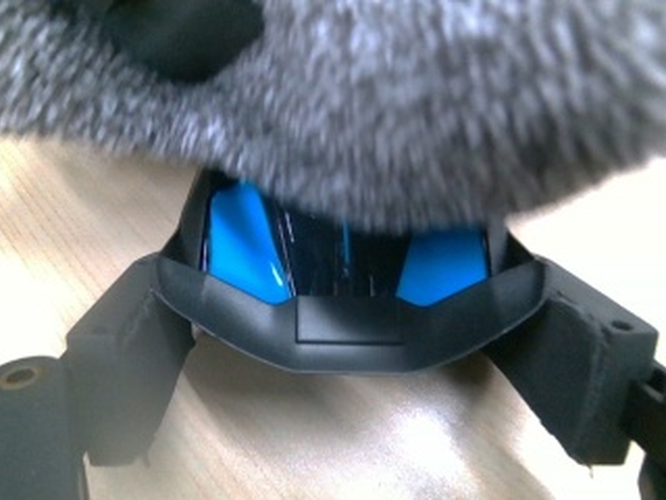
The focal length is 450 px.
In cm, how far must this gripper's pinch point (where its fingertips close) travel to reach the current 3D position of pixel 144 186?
6.2

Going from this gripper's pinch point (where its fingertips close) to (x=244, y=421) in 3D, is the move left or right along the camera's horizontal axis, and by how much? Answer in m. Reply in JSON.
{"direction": "left", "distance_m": 0.018}

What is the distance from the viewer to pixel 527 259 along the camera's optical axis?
79 millimetres

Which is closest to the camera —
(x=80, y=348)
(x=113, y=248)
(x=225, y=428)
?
(x=80, y=348)

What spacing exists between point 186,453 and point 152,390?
0.094ft

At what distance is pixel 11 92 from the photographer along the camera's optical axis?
0.207 ft

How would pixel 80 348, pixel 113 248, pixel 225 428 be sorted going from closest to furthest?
pixel 80 348 → pixel 225 428 → pixel 113 248

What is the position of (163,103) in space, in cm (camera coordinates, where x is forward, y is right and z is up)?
(7.2, -2.8, 2.4)

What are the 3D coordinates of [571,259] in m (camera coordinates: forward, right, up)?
(0.121, 0.061, -0.002)

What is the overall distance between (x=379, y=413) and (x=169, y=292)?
5.5 cm

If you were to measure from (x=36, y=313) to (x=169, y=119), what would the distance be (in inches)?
2.73

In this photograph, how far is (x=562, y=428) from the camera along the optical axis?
7.0cm

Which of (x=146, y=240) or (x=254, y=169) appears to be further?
(x=146, y=240)

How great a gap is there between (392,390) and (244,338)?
5.0cm

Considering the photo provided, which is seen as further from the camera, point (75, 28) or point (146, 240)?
point (146, 240)

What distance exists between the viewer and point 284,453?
9.5 centimetres

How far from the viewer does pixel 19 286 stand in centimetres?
11.1

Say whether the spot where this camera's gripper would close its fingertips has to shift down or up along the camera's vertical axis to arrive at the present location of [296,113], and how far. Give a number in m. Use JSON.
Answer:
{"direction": "up", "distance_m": 0.026}

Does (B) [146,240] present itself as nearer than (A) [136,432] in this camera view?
No

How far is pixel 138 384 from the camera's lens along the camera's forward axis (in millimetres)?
67

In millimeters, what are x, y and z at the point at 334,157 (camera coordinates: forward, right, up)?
(63, 0, 13)

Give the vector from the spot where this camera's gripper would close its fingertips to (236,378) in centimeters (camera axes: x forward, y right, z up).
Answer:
(-1.1, -2.1, -2.3)

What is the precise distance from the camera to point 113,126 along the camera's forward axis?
71mm

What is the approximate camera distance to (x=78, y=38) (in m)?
0.064

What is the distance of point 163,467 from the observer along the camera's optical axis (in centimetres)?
9.2

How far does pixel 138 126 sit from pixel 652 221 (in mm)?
131

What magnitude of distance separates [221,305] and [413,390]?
55 mm
